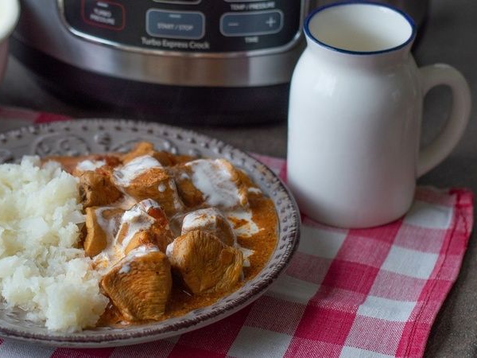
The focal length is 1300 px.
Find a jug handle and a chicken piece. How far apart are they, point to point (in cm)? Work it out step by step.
Jug handle: pixel (453, 119), depth ~ 87.7 cm
Chicken piece: pixel (205, 262), depth ~ 76.8 cm
Gap in the image plane ~ 19.6 cm
Depth gap = 87.7 - 76.8 = 10.9 cm
Distance = sqrt(gap in the image plane**2 + depth gap**2) = sqrt(19.6**2 + 10.9**2) = 22.4 cm
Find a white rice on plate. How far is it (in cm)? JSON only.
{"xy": [21, 243], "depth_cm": 79.6}
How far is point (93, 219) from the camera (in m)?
0.79
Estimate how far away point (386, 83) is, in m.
0.82
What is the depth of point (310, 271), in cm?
83.3
